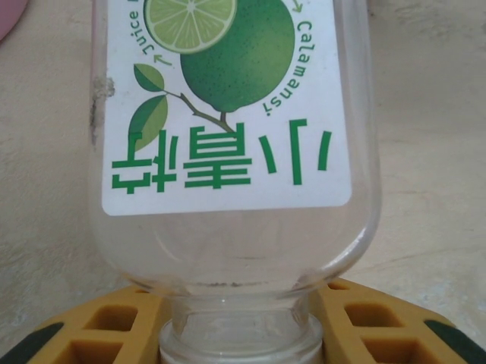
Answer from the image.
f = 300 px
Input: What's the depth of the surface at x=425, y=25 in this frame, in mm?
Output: roughly 301 mm
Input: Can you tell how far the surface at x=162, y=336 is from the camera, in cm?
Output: roughly 6 cm
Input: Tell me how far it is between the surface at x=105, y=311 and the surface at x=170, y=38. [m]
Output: roughly 0.06 m
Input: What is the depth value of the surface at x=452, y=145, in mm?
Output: roughly 254 mm
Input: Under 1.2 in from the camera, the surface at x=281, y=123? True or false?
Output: false
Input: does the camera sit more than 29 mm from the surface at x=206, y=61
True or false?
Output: true
